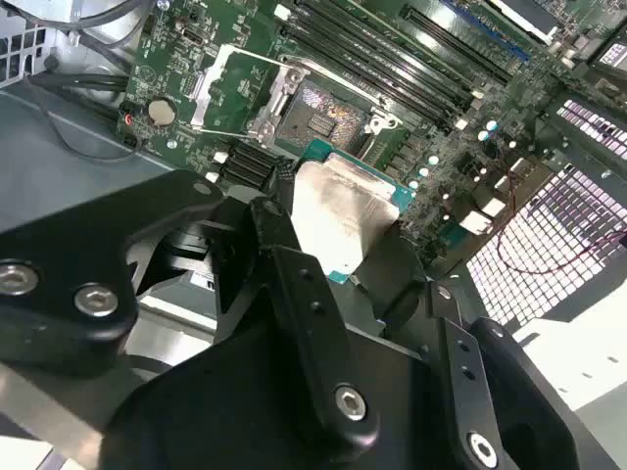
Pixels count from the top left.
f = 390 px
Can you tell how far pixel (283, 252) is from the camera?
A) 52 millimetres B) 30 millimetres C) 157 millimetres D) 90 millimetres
D) 90 millimetres
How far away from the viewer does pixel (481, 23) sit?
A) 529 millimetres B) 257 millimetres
B) 257 millimetres
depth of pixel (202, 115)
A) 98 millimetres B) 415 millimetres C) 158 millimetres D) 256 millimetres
D) 256 millimetres
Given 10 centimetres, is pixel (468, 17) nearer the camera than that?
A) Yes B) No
B) No
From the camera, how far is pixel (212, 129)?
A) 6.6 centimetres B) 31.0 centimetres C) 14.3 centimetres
B) 31.0 centimetres
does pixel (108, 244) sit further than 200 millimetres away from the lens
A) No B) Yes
A) No
